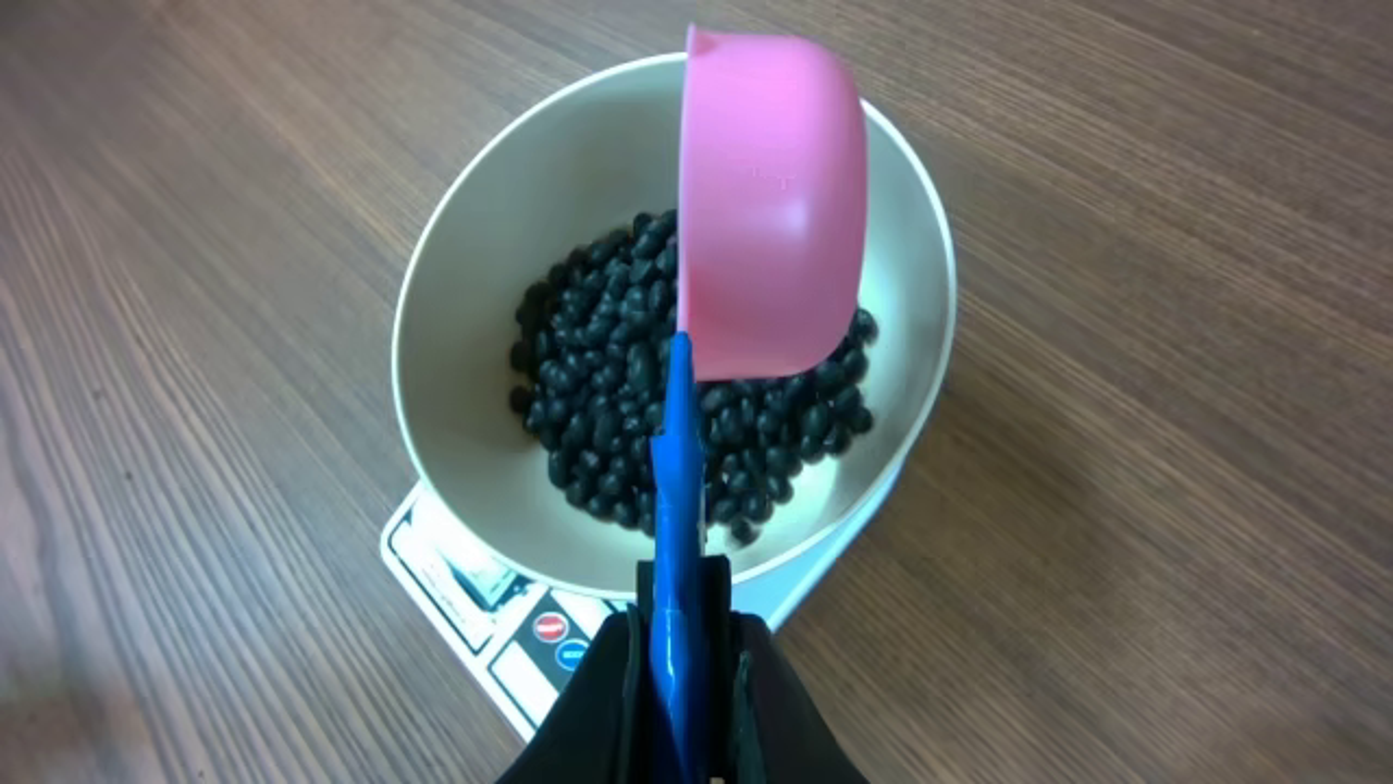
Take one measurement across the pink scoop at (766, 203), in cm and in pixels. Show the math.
True span ≈ 3.7 cm
Edges: (680, 203), (865, 203)
Span in pixels = 865 − 680 = 185 px
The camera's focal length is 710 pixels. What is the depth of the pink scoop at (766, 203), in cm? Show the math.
Distance from the camera = focal length × true span ÷ span in pixels = 710 × 3.7 ÷ 185 = 14.2 cm
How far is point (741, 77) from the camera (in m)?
0.137
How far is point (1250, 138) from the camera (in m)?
0.267
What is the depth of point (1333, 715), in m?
0.212
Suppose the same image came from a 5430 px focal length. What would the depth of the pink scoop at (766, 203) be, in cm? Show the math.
Distance from the camera = focal length × true span ÷ span in pixels = 5430 × 3.7 ÷ 185 = 108.6 cm
